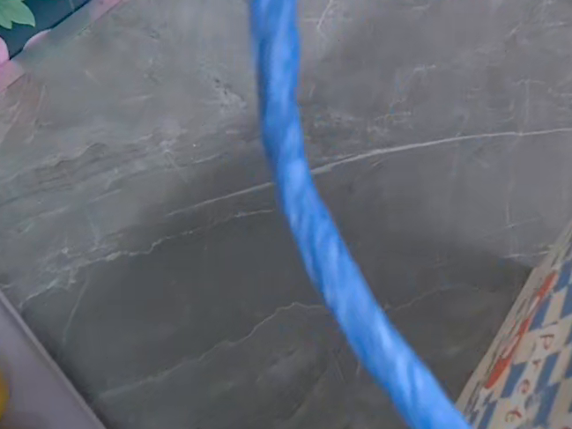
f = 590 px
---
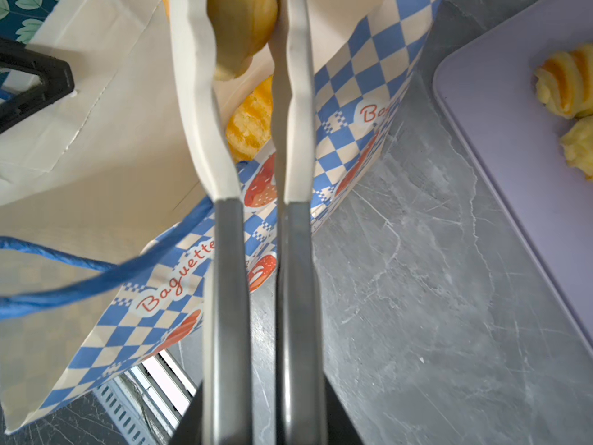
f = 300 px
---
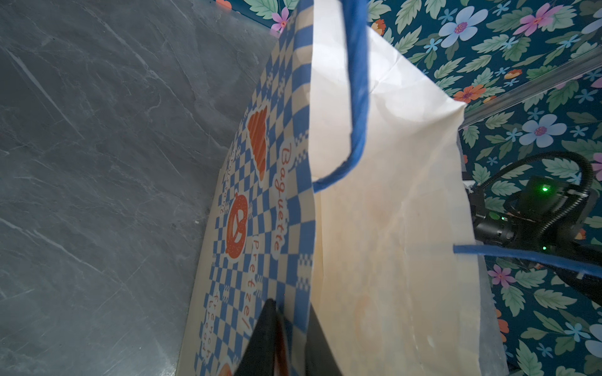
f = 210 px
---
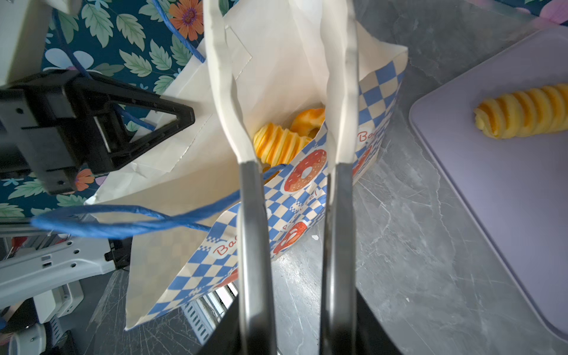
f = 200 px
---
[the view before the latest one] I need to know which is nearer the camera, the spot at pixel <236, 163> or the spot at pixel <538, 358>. The spot at pixel <236, 163>.
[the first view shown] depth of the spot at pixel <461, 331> 381 mm.
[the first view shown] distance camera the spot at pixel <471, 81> 460 mm.
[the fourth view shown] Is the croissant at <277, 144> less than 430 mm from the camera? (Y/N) Y.
